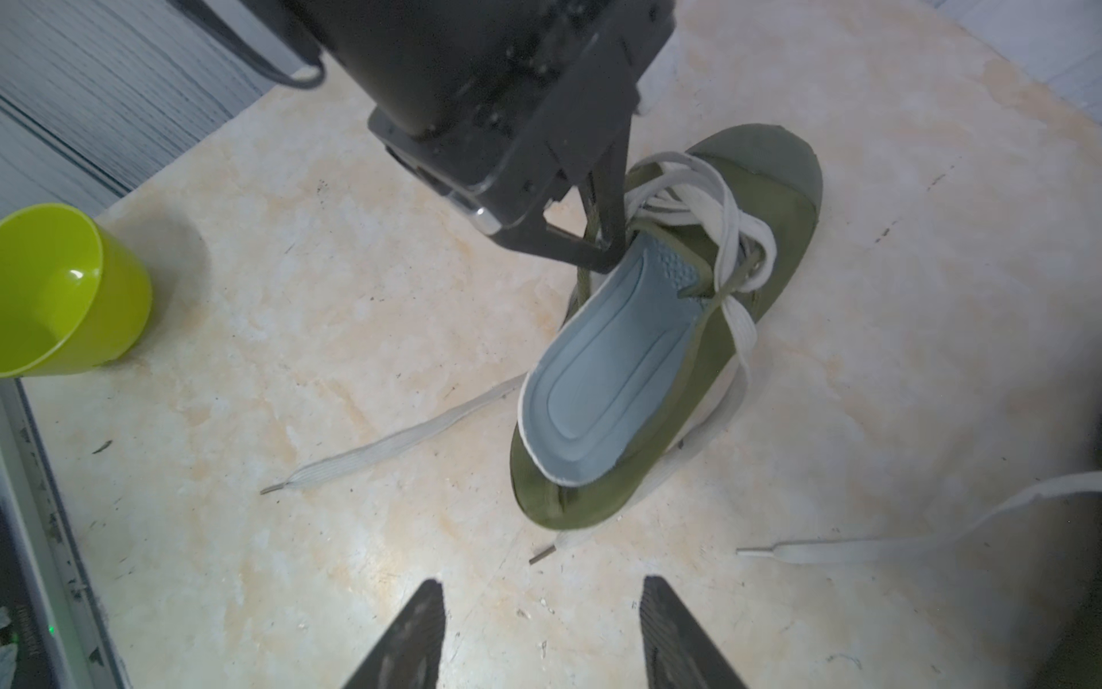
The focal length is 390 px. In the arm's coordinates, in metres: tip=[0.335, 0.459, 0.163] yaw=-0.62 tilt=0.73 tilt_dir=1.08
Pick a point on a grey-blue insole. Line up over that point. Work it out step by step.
Grey-blue insole: at (609, 369)
Going straight down, the gripper lands at: (573, 519)
Offset right in the picture ≈ 0.019 m
Offset up in the picture ≈ 0.068 m
Picture right, in the arm's axes = (cos(yaw), sin(yaw)) = (cos(-0.62), sin(-0.62)) = (0.814, -0.581)
Picture up, in the arm's axes = (-sin(yaw), cos(yaw)) = (0.581, 0.814)
Move = offset right × picture right + offset up × picture up = 0.019 × (0.814, -0.581) + 0.068 × (0.581, 0.814) = (0.055, 0.044) m
Target = tip + move = (0.335, 0.459) + (0.055, 0.044) = (0.390, 0.503) m
Distance to move = √(0.055² + 0.044²) = 0.070 m
Already lined up (within 0.02 m)? 0.070 ≥ 0.02, so no
